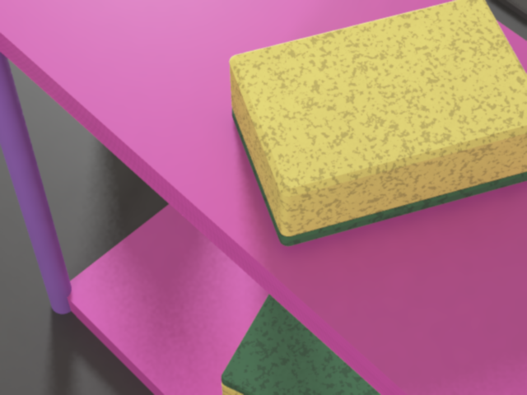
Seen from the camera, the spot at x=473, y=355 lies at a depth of 42 cm.
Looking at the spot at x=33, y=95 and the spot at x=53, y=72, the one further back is the spot at x=33, y=95.
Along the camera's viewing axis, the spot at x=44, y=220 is 64 cm out.
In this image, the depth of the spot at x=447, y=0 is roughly 52 cm.
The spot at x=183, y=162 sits 47 cm from the camera.
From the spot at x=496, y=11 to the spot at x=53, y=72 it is 44 cm.
